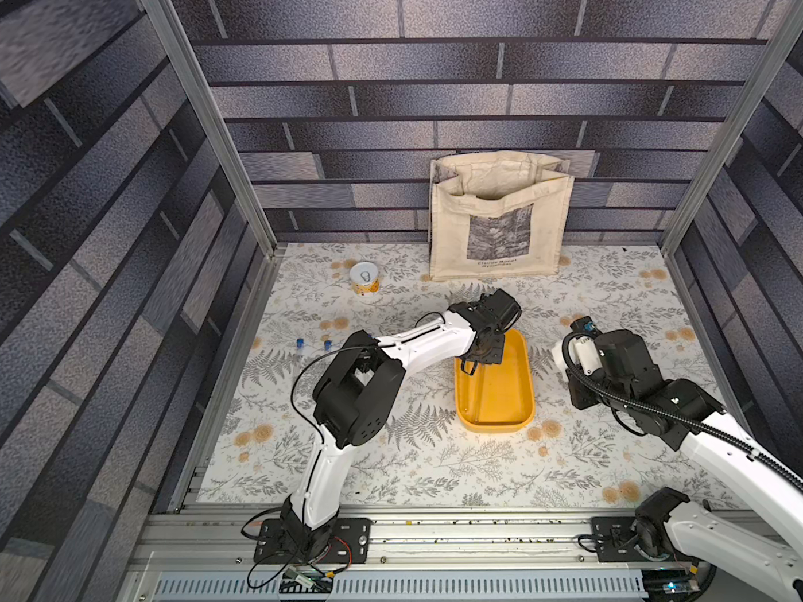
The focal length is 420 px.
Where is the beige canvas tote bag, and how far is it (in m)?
(498, 213), 0.950 m
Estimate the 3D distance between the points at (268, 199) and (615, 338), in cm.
96.8
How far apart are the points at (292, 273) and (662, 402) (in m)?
0.969
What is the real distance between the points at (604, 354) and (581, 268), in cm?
60.9
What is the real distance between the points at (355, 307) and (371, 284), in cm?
7.7
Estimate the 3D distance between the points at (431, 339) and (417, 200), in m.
0.639
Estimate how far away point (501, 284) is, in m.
1.140
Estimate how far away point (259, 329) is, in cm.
105.2
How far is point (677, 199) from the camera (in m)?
1.157
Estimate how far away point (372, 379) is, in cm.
52.9
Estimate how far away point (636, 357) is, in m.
0.588
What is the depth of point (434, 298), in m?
1.111
